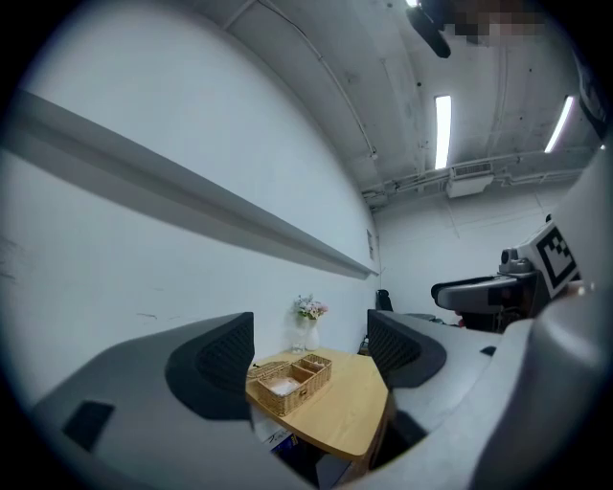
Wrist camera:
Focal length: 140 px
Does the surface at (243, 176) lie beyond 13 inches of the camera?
yes
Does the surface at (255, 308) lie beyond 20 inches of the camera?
yes
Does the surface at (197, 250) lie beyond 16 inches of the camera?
yes
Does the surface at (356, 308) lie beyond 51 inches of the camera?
yes
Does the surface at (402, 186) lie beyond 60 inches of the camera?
yes
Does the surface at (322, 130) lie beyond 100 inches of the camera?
no
